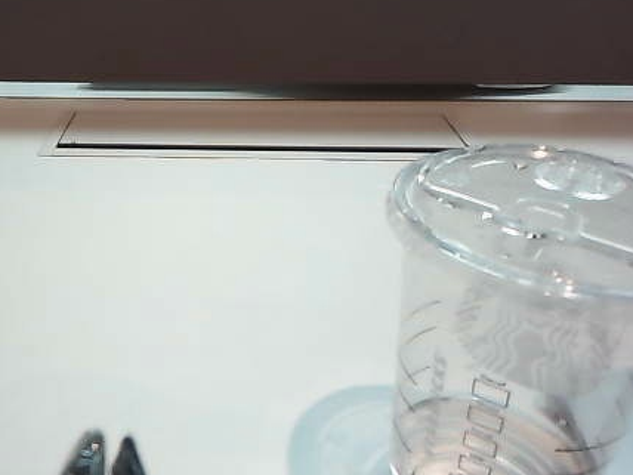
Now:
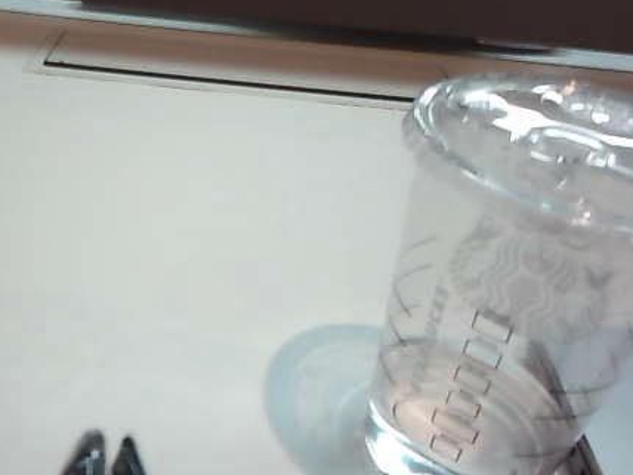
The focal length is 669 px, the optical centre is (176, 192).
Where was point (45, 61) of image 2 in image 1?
[57, 143]
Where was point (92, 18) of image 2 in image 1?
[103, 96]
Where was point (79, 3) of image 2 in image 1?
[88, 84]
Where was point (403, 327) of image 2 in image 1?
[410, 395]
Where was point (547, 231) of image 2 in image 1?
[526, 302]
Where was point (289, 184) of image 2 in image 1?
[300, 246]
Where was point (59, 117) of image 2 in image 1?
[75, 198]
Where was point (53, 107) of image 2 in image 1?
[68, 188]
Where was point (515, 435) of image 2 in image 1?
out of view
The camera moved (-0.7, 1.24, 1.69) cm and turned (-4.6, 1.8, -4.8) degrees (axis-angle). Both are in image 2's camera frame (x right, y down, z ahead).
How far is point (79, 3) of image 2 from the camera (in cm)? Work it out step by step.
Same point in image 1: (88, 84)
Lens distortion: small
With the camera's turn undone = (88, 84) rotated by (4.6, -1.8, 4.8) degrees = (77, 19)
Disparity in y = 19 - 3 = 16 px
Pixels from centre = 19 - 192 = -173 px
Depth = (focal length · move down - pixels from centre · move ahead) / disparity = (669 · 1.24 - (-173) · 1.69) / 16 = (829.56 - (-292.37)) / 16 = 1121.93 / 16 = 70.1 cm
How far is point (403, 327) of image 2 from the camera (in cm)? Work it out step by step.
Same point in image 1: (410, 395)
Lens distortion: small
With the camera's turn undone = (410, 395) rotated by (4.6, -1.8, 4.8) degrees = (367, 353)
Disparity in x = 367 - 403 = -36 px
Pixels from centre = 367 - 176 = 191 px
Depth = (focal length · move right - pixels from centre · move ahead) / disparity = (669 · (-0.7) - 191 · 1.69) / (-36) = (-468.3 - 322.79) / (-36) = -791.09 / (-36) = 22.0 cm
